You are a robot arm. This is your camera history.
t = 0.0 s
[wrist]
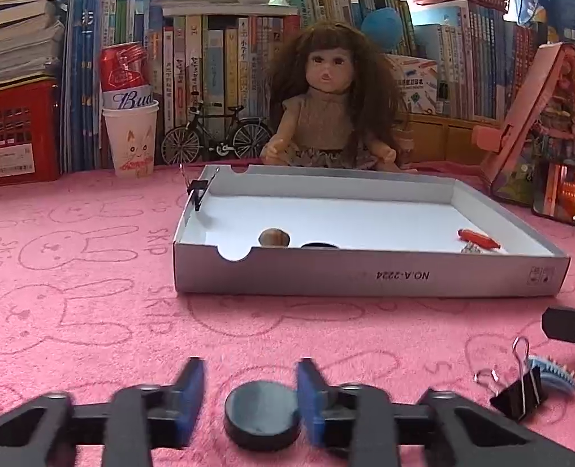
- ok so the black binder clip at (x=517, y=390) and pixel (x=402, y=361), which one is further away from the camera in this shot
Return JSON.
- {"answer": "pixel (x=402, y=361)"}
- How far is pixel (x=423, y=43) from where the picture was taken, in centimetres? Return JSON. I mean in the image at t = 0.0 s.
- {"answer_cm": 68.8}
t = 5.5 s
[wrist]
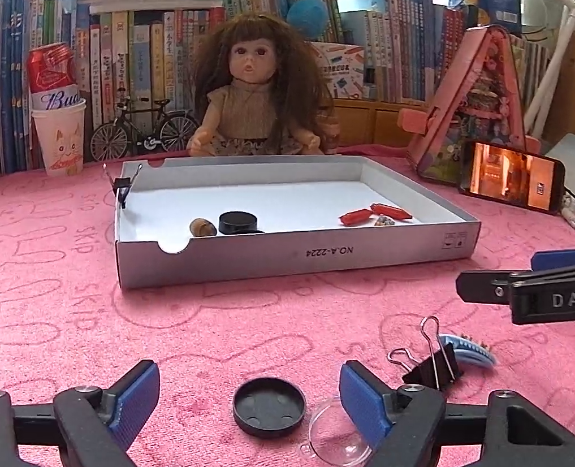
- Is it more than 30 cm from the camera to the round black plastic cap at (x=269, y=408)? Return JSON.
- {"answer": false}
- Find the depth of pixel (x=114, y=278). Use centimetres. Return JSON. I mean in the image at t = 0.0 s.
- {"answer_cm": 27.9}
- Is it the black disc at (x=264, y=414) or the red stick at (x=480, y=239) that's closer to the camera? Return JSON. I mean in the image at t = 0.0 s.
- {"answer": "black disc"}
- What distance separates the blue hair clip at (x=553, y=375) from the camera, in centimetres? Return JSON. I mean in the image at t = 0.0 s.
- {"answer_cm": 18.8}
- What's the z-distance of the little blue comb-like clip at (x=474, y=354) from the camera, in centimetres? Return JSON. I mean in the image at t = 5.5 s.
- {"answer_cm": 21.8}
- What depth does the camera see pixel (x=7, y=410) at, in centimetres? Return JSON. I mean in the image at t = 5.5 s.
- {"answer_cm": 7.3}
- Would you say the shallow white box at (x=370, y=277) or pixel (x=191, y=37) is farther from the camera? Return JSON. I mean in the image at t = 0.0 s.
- {"answer": "pixel (x=191, y=37)"}
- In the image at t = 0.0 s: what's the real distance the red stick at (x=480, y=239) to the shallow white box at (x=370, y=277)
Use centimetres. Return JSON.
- {"answer_cm": 17.0}
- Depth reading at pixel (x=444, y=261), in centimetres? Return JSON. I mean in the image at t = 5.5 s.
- {"answer_cm": 35.2}
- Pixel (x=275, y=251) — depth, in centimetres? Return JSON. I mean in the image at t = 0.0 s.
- {"answer_cm": 25.9}
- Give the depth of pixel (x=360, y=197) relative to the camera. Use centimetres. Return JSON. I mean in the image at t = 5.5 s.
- {"answer_cm": 48.9}
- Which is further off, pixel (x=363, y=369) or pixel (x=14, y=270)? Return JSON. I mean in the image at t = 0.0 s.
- {"answer": "pixel (x=14, y=270)"}
